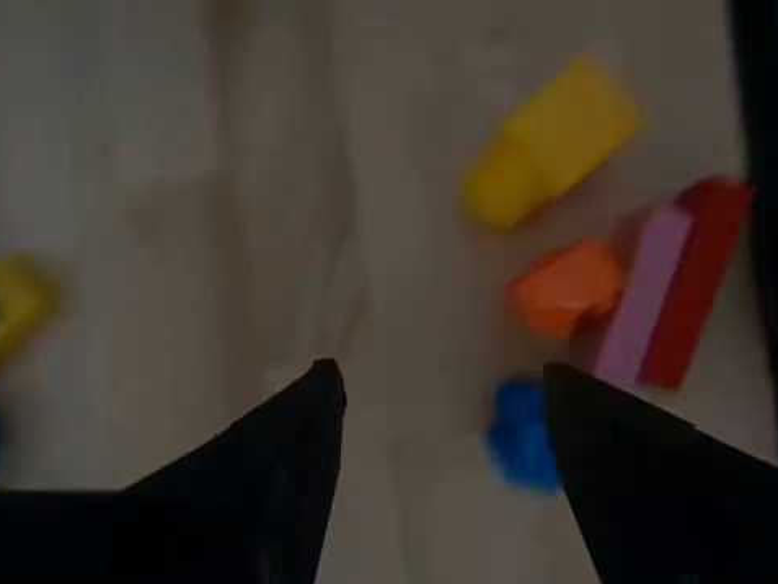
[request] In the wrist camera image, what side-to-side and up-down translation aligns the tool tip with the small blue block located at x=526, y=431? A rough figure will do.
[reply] 1 inch right, 2 inches down
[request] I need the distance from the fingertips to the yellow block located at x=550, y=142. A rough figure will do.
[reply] 4 inches
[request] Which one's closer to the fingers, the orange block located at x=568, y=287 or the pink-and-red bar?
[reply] the orange block
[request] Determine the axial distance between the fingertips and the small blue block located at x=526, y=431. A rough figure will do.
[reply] 2 inches
